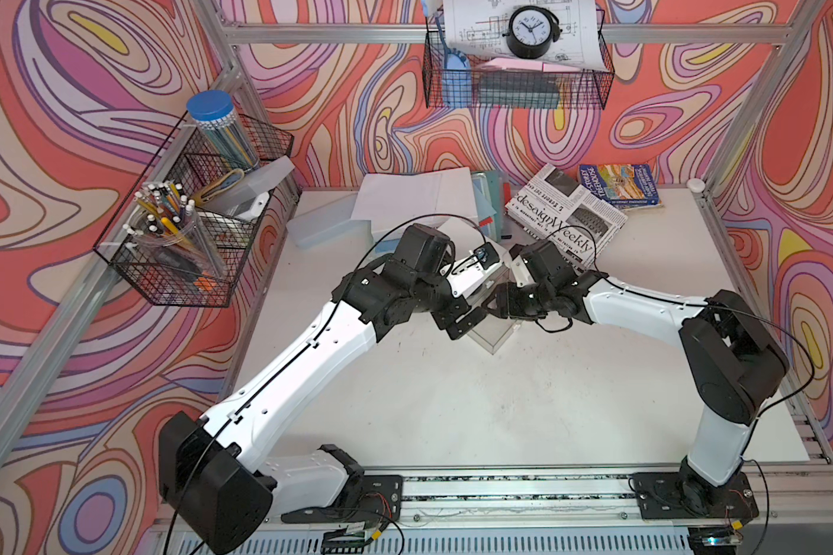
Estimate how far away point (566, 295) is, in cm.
69.2
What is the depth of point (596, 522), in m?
0.735
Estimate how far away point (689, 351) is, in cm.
50.1
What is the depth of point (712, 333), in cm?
49.4
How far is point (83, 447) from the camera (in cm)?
61.0
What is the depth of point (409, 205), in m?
1.109
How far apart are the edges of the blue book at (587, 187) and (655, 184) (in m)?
0.182
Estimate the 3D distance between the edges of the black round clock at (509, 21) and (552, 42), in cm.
9.0
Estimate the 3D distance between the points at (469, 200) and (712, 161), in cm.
70.1
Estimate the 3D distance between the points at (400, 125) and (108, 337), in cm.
72.1
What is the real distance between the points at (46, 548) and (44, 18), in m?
0.677
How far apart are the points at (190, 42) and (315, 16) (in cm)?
24.1
